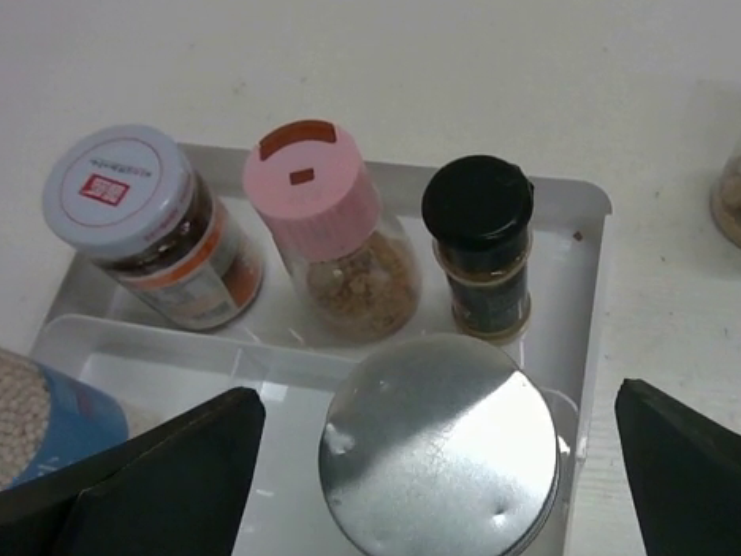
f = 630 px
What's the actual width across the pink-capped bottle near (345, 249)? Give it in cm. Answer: about 4.7 centimetres
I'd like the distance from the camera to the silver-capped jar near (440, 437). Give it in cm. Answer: about 14.6 centimetres
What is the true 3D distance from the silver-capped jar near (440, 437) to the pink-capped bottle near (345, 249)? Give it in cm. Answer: about 12.8 centimetres
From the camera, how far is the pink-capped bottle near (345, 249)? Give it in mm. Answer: about 253 millimetres
